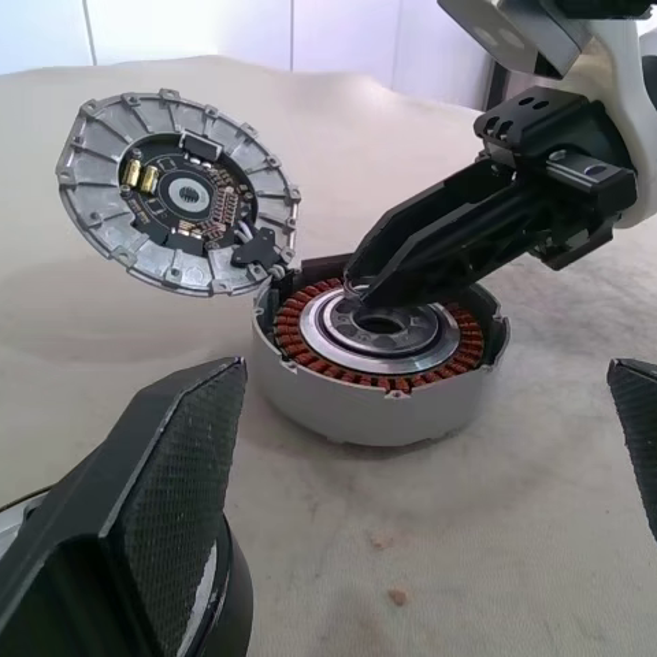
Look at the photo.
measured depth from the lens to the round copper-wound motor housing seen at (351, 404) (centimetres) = 15.7
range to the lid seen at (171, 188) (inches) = 6.9
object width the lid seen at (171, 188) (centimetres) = 7.6
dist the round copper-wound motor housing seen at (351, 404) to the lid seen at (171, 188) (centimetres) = 9.2
